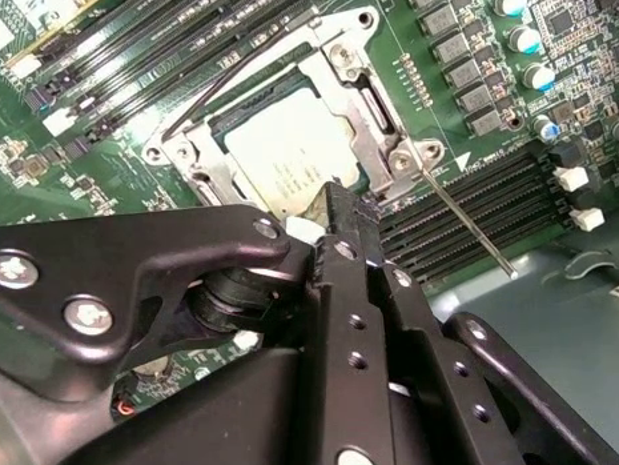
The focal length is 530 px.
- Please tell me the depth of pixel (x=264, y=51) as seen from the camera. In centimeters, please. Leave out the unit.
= 18.9
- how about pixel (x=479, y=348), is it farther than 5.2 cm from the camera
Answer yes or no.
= Yes.
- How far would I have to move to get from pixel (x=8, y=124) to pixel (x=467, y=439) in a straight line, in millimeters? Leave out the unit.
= 201
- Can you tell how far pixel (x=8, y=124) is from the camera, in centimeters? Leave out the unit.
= 20.2
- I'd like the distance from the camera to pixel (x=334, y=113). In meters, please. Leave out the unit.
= 0.192
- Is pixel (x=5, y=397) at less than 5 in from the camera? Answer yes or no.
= Yes.
